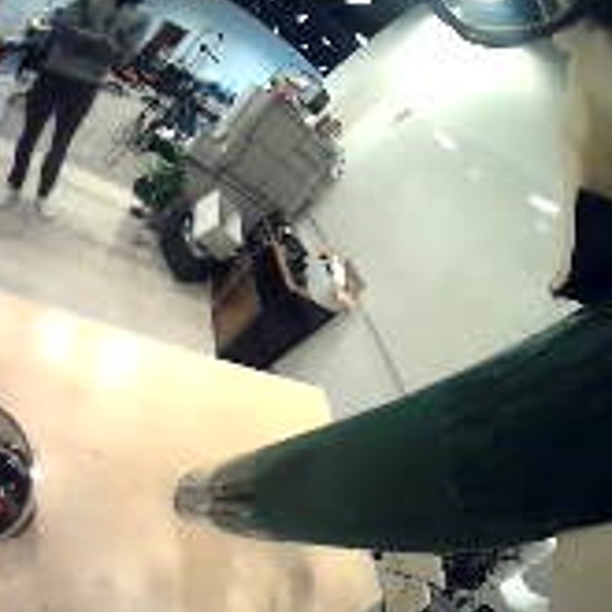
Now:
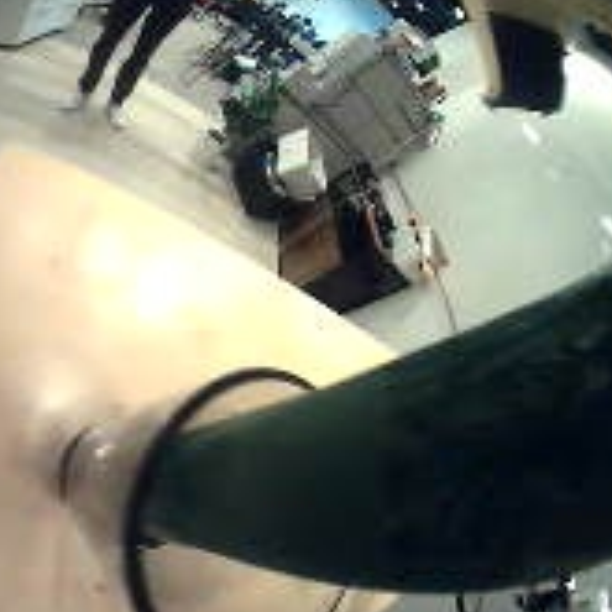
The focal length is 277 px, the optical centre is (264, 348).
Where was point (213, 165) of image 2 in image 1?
[139, 239]
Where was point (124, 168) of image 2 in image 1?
[55, 257]
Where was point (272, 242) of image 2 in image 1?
[205, 301]
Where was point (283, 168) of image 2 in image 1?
[200, 232]
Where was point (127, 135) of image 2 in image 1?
[58, 224]
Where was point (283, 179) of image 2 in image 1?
[202, 243]
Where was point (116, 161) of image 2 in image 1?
[51, 251]
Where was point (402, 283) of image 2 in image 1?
[327, 314]
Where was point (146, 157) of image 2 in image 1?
[78, 243]
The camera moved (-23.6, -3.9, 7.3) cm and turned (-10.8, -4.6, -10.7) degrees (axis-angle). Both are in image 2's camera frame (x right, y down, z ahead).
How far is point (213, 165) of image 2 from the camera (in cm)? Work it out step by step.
Same point in image 1: (139, 239)
Lens distortion: too large to triangulate
Depth: about 172.9 cm
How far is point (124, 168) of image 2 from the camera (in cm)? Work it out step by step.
Same point in image 1: (55, 257)
Lens distortion: too large to triangulate
Depth: about 121.2 cm
